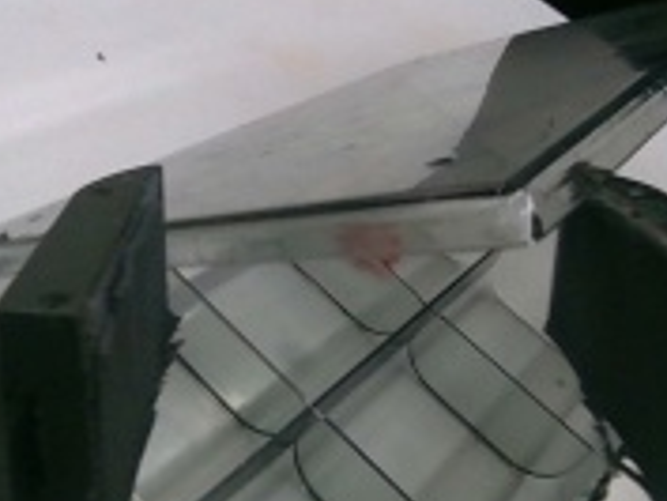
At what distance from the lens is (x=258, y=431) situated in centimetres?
22.0

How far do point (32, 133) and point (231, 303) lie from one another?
0.289 feet

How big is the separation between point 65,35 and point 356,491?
0.201 meters

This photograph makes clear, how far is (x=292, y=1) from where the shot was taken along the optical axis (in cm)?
39.6

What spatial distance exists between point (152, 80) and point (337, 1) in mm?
143

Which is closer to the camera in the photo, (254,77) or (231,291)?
(231,291)

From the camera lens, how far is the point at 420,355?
26.5 cm

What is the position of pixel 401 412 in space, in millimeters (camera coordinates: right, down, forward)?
(20, 48, 246)

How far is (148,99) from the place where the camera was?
11.76 inches

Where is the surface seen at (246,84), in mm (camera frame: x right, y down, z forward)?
(-36, -68, 331)

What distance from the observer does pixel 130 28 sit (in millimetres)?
325

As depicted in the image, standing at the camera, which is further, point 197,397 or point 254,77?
point 254,77

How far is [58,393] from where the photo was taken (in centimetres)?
6.9

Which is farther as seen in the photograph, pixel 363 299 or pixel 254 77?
pixel 254 77

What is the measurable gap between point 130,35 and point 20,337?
0.903 ft

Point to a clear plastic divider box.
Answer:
(367, 427)

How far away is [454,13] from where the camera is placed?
462 mm

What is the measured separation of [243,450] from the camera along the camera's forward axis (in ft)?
0.704
